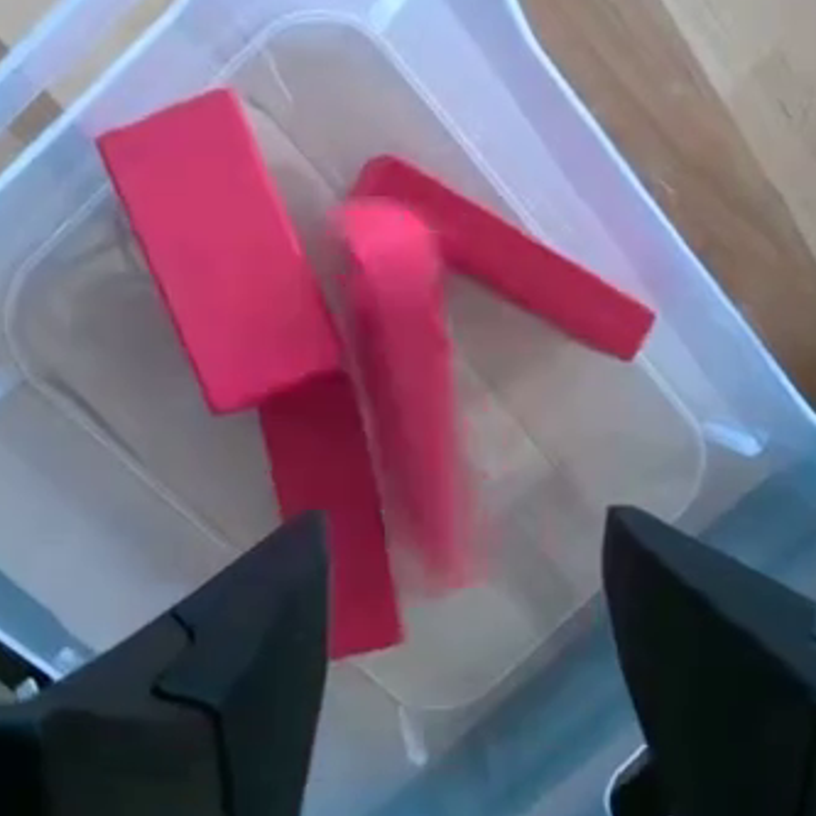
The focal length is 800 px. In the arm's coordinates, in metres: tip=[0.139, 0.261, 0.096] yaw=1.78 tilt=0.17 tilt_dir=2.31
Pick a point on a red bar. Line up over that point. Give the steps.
Red bar: pixel (312, 417)
Going straight down, the gripper lands at: (404, 412)
Error right in the picture: about -0.020 m
Error up in the picture: about -0.004 m
Picture right, in the arm's axes = (cos(yaw), sin(yaw)) = (cos(1.78), sin(1.78)) = (-0.208, 0.978)
Picture up, in the arm's axes = (-sin(yaw), cos(yaw)) = (-0.978, -0.208)
Move = error right * picture right + error up * picture up = -0.020 * (-0.208, 0.978) + (-0.004) * (-0.978, -0.208) = (0.008, -0.019) m
Goal = tip + move = (0.139, 0.261) + (0.008, -0.019) = (0.147, 0.242) m
Distance to move = sqrt(0.008^2 + (-0.019)^2) = 0.021 m
Lined up to begin with (within 0.02 m)? 0.021 >= 0.02, so no
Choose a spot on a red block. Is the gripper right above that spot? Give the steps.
Red block: pixel (185, 167)
Going straight down, the gripper lands at: (404, 412)
Error right in the picture: about -0.044 m
Error up in the picture: about 0.050 m
Picture right, in the arm's axes = (cos(yaw), sin(yaw)) = (cos(1.78), sin(1.78)) = (-0.208, 0.978)
Picture up, in the arm's axes = (-sin(yaw), cos(yaw)) = (-0.978, -0.208)
Move = error right * picture right + error up * picture up = -0.044 * (-0.208, 0.978) + 0.050 * (-0.978, -0.208) = (-0.040, -0.053) m
Goal = tip + move = (0.139, 0.261) + (-0.040, -0.053) = (0.099, 0.208) m
Distance to move = sqrt((-0.040)^2 + (-0.053)^2) = 0.066 m
Lined up (within 0.02 m)? 0.066 >= 0.02, so no
